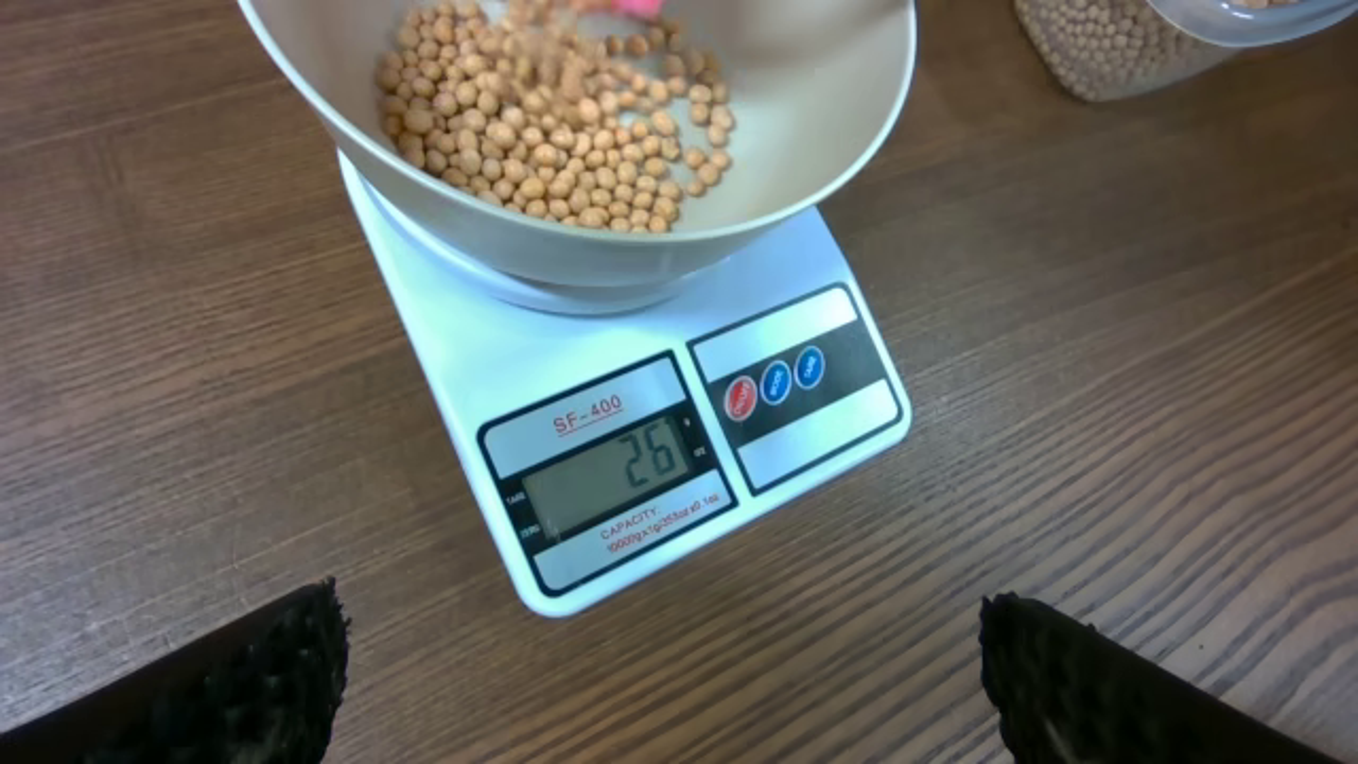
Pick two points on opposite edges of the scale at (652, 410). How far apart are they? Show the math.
Physical size ≈ 14.9 cm
Opposite edges: (436, 394), (821, 222)
Size in the image = sqrt((821 - 436)^2 + (394 - 222)^2) = 422 px
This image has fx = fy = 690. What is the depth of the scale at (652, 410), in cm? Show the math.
Depth = focal length * physical size / size in the image = 690 * 14.9 / 422 = 24.4 cm
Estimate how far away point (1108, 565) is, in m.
0.271
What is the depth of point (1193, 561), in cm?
28.2
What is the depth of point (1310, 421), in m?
0.322
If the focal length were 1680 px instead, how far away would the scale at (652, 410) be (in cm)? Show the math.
Depth = focal length * physical size / size in the image = 1680 * 14.9 / 422 = 59.3 cm
